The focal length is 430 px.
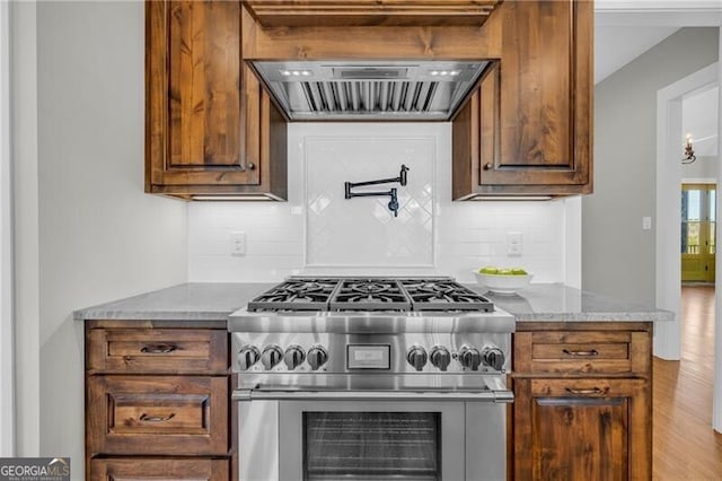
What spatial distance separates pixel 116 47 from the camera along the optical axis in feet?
5.42

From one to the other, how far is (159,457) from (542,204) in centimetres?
199

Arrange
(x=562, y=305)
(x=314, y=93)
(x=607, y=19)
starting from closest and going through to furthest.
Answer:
(x=562, y=305)
(x=314, y=93)
(x=607, y=19)

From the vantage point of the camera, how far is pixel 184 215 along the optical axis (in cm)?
219

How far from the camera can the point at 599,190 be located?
461 centimetres

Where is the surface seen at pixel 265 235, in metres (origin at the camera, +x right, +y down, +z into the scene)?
(-0.49, -0.03, 2.20)

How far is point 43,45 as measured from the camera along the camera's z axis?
1.34 meters

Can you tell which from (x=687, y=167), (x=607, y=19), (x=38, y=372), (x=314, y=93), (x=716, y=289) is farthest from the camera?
(x=687, y=167)

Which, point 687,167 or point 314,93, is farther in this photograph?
point 687,167

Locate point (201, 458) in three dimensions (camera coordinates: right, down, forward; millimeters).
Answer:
(-543, 742, 1454)

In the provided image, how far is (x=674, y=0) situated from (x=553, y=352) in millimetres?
2065

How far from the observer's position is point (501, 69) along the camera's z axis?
5.78 feet

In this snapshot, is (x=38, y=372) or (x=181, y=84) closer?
(x=38, y=372)

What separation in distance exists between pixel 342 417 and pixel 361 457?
16cm

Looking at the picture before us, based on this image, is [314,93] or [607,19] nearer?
[314,93]

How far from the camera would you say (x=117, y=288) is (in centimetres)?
167

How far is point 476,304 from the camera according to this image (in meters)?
1.45

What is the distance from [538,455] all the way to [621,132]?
409cm

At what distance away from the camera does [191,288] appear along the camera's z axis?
6.70 feet

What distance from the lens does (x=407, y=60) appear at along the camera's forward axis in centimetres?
162

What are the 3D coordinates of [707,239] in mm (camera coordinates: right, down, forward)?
(7894, -13, 9734)

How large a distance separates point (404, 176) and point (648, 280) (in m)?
3.27

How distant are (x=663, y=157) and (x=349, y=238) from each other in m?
3.43
